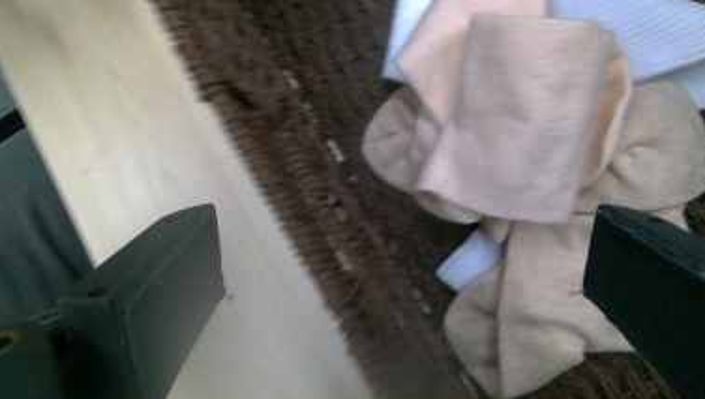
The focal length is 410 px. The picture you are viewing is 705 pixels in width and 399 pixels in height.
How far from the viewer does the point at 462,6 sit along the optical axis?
19.4cm

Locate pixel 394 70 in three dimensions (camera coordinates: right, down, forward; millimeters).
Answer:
(23, -71, 222)

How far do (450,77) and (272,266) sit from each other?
14.7cm

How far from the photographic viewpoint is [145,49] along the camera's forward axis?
27.7 centimetres

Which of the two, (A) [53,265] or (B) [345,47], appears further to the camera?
(A) [53,265]

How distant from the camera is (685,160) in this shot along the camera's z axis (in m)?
0.177

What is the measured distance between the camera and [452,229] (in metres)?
0.222

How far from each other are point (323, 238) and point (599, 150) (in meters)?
0.135

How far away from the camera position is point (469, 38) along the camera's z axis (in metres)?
0.176

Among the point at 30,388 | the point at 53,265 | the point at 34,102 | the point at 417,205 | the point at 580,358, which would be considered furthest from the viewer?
the point at 53,265

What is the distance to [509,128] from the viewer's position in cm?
16.8

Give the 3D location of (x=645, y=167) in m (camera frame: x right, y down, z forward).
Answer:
(0.133, -0.014, 0.179)

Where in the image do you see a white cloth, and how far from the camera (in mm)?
(660, 34), 186 mm

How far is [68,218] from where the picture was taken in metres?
0.376

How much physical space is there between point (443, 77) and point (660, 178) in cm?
10.8

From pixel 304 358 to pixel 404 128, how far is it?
0.472ft

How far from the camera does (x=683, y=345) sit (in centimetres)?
6.7

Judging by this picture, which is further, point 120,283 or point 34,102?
point 34,102

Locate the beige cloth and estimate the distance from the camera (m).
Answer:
[520,139], 0.166 m
